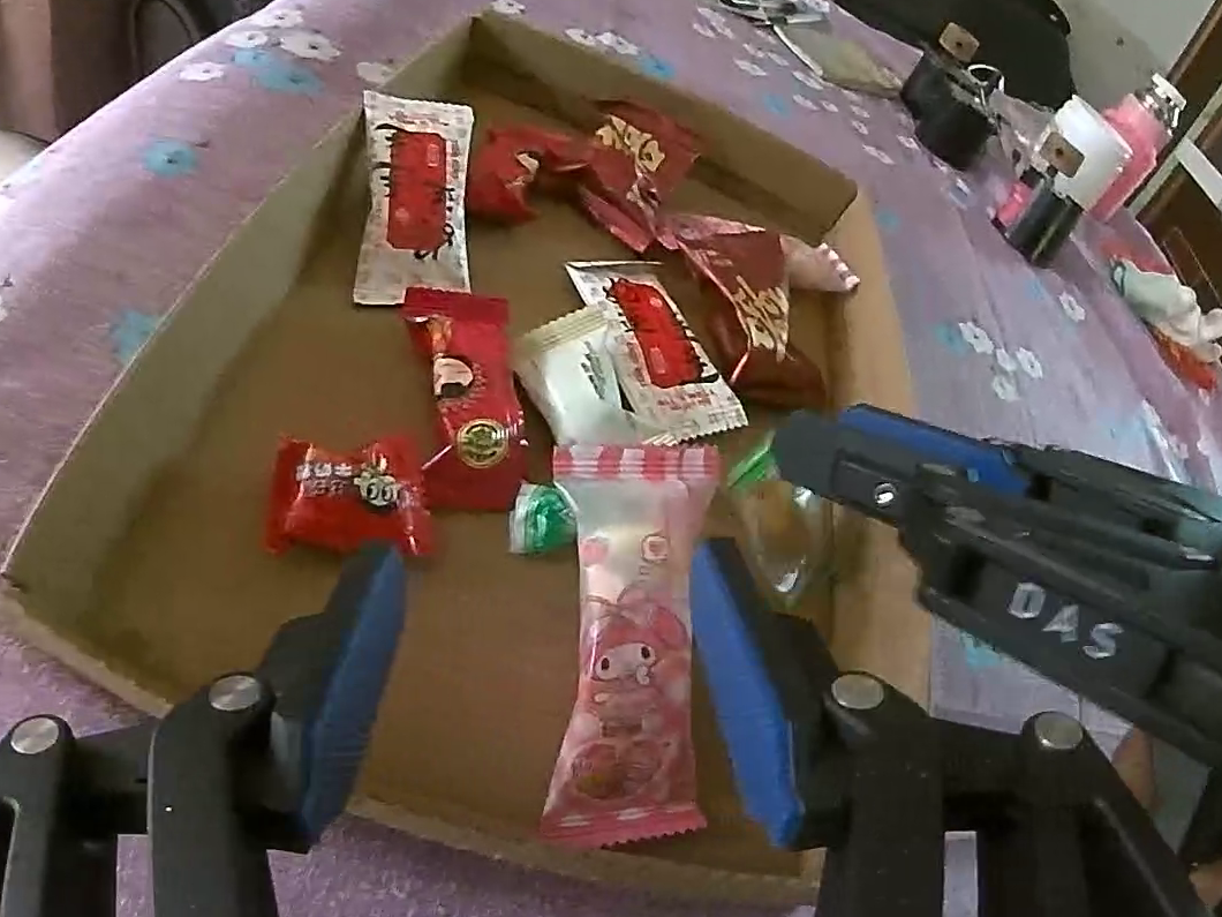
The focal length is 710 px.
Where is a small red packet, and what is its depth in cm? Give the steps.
Position in the image: (351, 496)
Edges: (269, 494), (426, 496)
Size in the image = sqrt((426 - 269)**2 + (496 - 494)**2) = 157 px
Real size ~ 3.7 cm
Distance = focal length * real size / size in the image = 710 * 3.7 / 157 = 16.7 cm
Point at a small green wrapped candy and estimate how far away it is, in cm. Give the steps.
Position in the image: (541, 519)
Edges: (541, 484), (543, 554)
Size in the image = sqrt((543 - 541)**2 + (554 - 484)**2) = 70 px
Real size ~ 1.8 cm
Distance = focal length * real size / size in the image = 710 * 1.8 / 70 = 18.3 cm
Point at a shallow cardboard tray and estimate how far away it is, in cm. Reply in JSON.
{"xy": [201, 352], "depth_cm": 16.6}
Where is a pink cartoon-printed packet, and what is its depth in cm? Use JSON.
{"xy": [631, 652], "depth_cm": 14.2}
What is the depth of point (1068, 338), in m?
0.387
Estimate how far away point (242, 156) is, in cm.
23.5
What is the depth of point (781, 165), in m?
0.311
